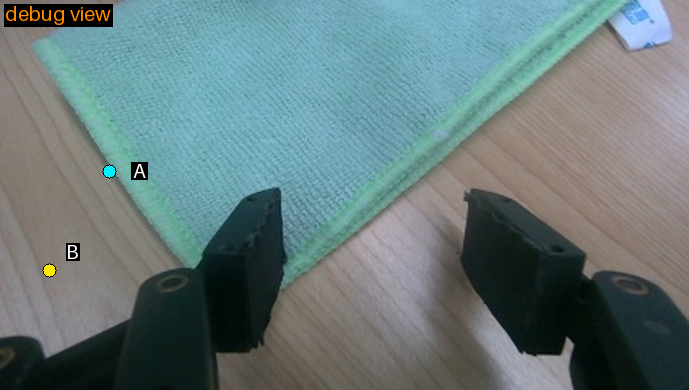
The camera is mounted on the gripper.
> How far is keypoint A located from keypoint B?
3.4 cm
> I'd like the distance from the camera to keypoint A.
11.3 cm
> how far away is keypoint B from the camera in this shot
10.7 cm
